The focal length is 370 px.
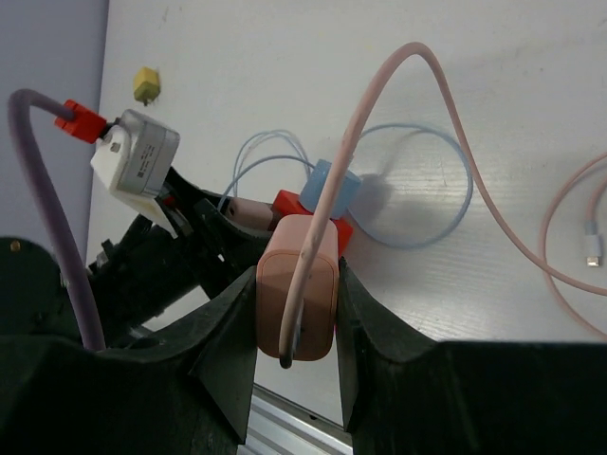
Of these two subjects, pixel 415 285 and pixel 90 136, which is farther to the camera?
pixel 415 285

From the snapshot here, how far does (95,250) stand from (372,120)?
0.660 meters

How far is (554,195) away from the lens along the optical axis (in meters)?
0.256

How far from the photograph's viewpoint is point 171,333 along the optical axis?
81 millimetres

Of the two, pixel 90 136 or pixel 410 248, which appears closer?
pixel 90 136

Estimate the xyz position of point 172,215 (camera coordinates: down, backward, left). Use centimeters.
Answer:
(-0.6, -24.0, 9.0)

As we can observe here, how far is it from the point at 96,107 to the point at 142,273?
2.300 feet

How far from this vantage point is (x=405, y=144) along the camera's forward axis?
1.084 feet

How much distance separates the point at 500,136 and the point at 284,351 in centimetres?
24.6

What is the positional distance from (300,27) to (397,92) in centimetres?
16.1

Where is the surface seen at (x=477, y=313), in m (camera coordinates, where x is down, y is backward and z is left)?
(0.067, -0.284, -0.128)

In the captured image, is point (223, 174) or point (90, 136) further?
point (223, 174)

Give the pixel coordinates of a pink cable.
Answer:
[358, 118]

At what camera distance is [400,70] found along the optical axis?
337 millimetres

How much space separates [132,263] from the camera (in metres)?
0.252

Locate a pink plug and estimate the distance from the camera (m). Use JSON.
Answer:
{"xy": [297, 285], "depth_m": 0.119}

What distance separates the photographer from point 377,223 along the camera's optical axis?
345 millimetres

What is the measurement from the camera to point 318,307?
127 mm

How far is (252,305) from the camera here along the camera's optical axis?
13.0 cm
